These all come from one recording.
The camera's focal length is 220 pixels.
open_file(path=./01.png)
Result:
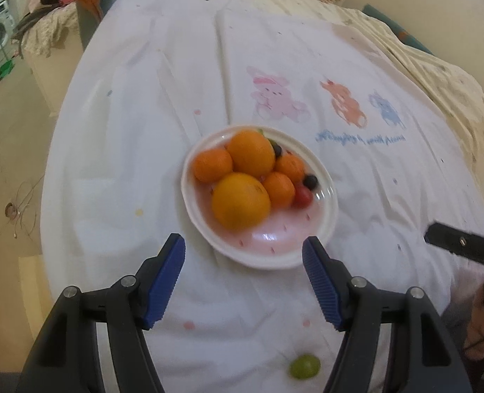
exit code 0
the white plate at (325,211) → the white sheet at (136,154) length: 248 mm.
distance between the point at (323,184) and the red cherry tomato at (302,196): 46 mm.
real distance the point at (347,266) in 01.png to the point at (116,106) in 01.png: 373 mm.
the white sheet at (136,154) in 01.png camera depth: 232 mm.
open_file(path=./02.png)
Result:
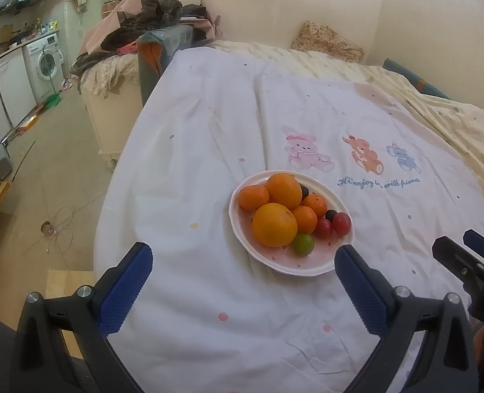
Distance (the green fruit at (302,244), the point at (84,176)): 1168 mm.
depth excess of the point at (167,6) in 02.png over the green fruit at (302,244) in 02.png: 264 mm.
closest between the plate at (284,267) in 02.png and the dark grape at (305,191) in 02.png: The plate.
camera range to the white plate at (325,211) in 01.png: 268 mm.
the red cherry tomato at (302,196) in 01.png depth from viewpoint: 262 mm.
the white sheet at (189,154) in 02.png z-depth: 363 mm.
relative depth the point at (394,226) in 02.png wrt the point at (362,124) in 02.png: -242 mm.
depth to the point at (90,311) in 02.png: 55 mm.
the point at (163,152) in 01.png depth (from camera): 250 mm.
